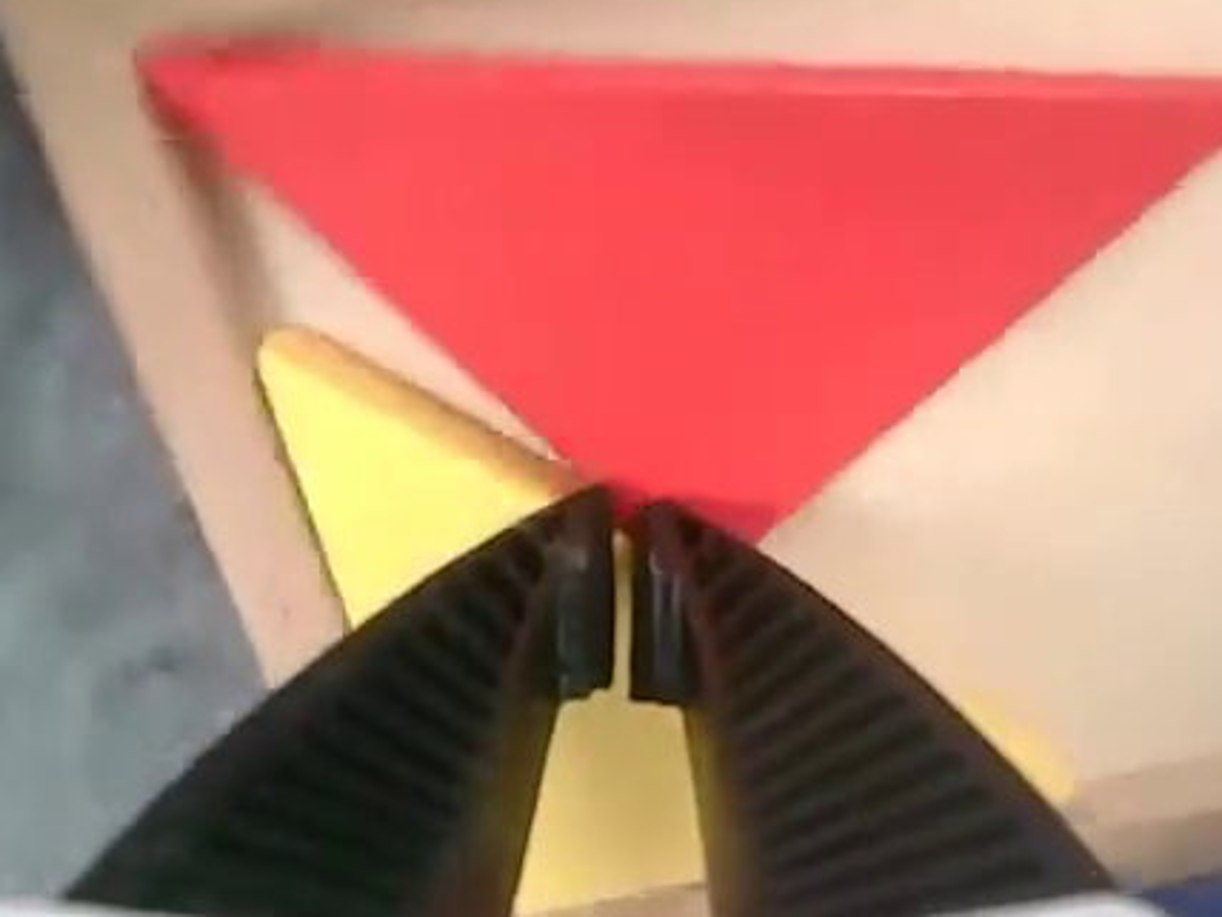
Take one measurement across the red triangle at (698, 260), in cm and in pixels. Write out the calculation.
True span ≈ 4.3 cm
Opposite edges: (691, 502), (705, 65)
Apparent span = √((705 - 691)² + (502 - 65)²) = 437 px
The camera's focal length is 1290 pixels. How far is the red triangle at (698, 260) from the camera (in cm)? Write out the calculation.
Distance = focal length × true span / apparent span = 1290 × 4.3 / 437 = 12.7 cm
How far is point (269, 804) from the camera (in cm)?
8.5
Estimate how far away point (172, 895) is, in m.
0.077
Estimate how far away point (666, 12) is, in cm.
11.4
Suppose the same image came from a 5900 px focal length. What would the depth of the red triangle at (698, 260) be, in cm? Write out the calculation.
Distance = focal length × true span / apparent span = 5900 × 4.3 / 437 = 58.1 cm
